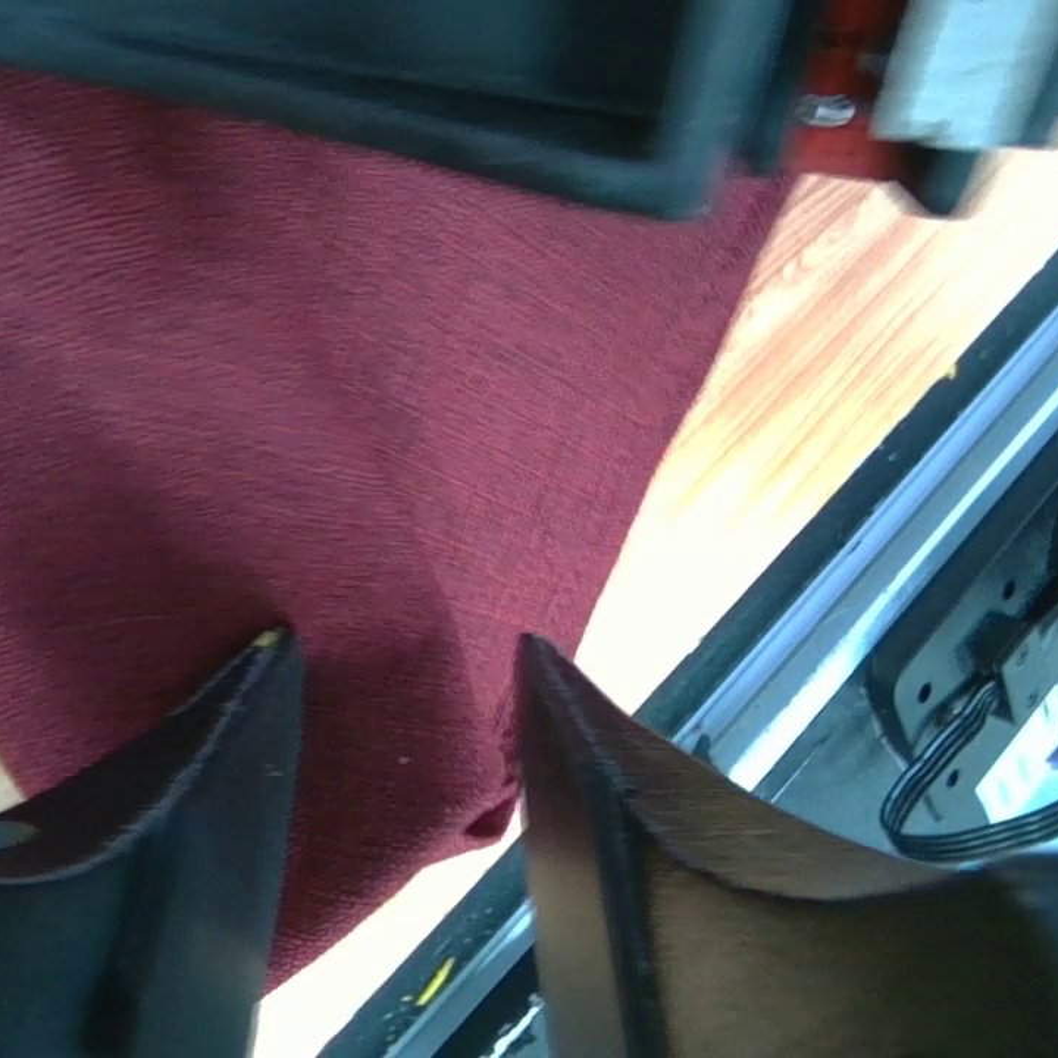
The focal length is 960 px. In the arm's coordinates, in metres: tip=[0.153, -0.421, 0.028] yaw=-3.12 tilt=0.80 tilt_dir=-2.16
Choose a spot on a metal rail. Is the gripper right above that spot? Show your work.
Metal rail: pixel (1002, 419)
Going straight down, the gripper lands at: (359, 630)
Gap right in the image ≈ 0.204 m
Gap up in the image ≈ 0.024 m
Image right, in the arm's axes = (cos(yaw), sin(yaw)) = (cos(-3.12), sin(-3.12)) = (-1.000, -0.022)
Image up, in the arm's axes = (-sin(yaw), cos(yaw)) = (0.022, -1.000)
Move = gap right × image right + gap up × image up = 0.204 × (-1.000, -0.022) + 0.024 × (0.022, -1.000) = (-0.203, -0.028) m
Goal = tip + move = (0.153, -0.421) + (-0.203, -0.028) = (-0.050, -0.449) m
Length of the move = √((-0.203)² + (-0.028)²) = 0.205 m
Lined up (within 0.02 m)? 0.205 ≥ 0.02, so no
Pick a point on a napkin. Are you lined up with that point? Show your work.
Napkin: pixel (182, 375)
Going straight down, the gripper lands at: (359, 630)
Gap right in the image ≈ -0.028 m
Gap up in the image ≈ 0.044 m
Image right, in the arm's axes = (cos(yaw), sin(yaw)) = (cos(-3.12), sin(-3.12)) = (-1.000, -0.022)
Image up, in the arm's axes = (-sin(yaw), cos(yaw)) = (0.022, -1.000)
Move = gap right × image right + gap up × image up = -0.028 × (-1.000, -0.022) + 0.044 × (0.022, -1.000) = (0.029, -0.043) m
Goal = tip + move = (0.153, -0.421) + (0.029, -0.043) = (0.182, -0.464) m
Length of the move = √(0.029² + (-0.043)²) = 0.052 m
Lined up (within 0.02 m)? 0.052 ≥ 0.02, so no
